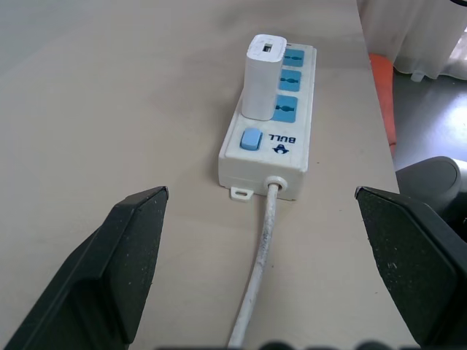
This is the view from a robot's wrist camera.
1. How much is the distance from the power strip to the white charger?
About 0.042 metres
2. Before I go further, how long is the white charger?
About 0.055 metres
3. How wide is the white charger from the gripper's point of view?
About 0.022 metres
4. What distance separates the power strip from the camera?
About 0.195 metres
5. What depth would a depth sensor at the camera report for the white charger?
About 0.178 metres
